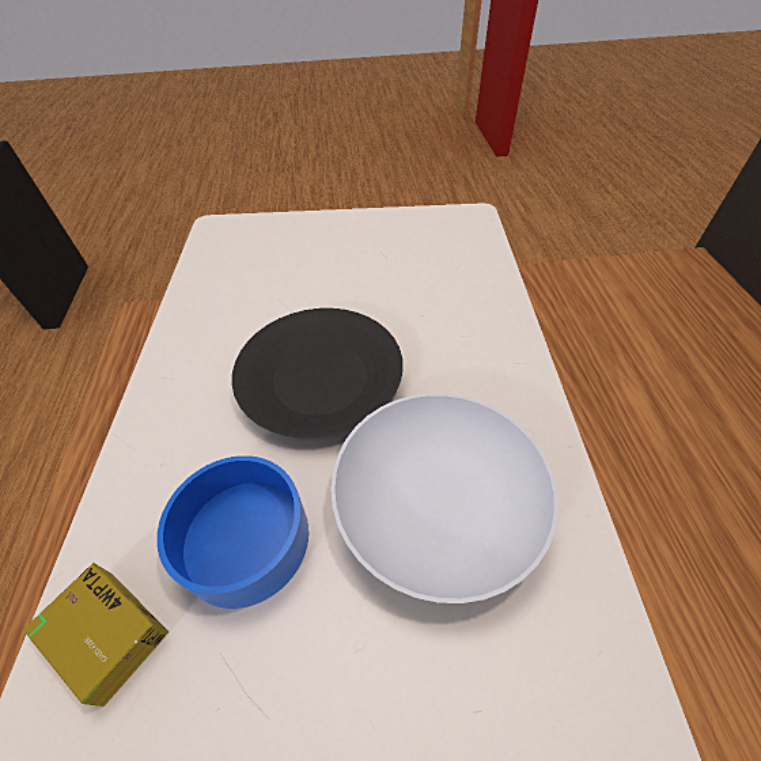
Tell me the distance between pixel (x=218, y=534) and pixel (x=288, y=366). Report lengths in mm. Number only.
182
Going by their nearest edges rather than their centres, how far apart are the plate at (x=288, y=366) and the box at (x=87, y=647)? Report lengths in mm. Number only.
156
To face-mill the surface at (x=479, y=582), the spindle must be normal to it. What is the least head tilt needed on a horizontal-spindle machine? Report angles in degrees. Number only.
41
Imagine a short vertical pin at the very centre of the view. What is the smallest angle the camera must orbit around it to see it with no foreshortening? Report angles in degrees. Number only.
51
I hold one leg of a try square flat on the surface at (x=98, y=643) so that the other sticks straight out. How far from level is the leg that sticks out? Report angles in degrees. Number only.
90
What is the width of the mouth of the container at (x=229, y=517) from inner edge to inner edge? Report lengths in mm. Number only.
94
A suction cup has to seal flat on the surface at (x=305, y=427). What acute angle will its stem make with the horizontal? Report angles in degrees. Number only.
61
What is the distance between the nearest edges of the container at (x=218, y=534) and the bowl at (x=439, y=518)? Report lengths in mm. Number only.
23
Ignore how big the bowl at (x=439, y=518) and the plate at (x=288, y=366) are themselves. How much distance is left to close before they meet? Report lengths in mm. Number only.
14
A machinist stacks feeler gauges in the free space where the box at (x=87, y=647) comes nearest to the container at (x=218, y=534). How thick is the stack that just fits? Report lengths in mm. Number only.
27
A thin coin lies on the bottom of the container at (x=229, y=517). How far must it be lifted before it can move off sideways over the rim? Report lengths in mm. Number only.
39
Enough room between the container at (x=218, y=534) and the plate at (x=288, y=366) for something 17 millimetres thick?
yep
